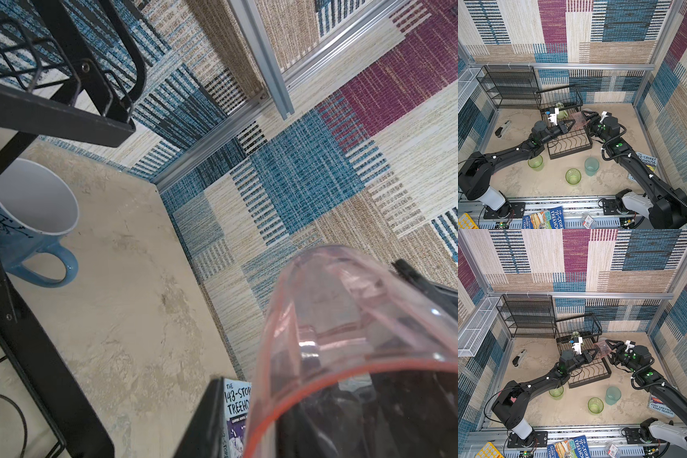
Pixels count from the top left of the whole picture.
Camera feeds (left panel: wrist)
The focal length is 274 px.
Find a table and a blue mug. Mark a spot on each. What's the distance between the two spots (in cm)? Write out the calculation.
Table: pixel (127, 296), depth ≈ 45.1 cm
Blue mug: pixel (30, 229), depth ≈ 24.1 cm
Gap in the image plane ≈ 9.8 cm
Depth gap = 45.1 - 24.1 = 21.0 cm
Total distance = √(gap in the image plane² + depth gap²) = √(9.8² + 21.0²) = 23.2 cm
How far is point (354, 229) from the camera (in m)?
0.599
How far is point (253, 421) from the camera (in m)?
0.082
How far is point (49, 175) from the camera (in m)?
0.294
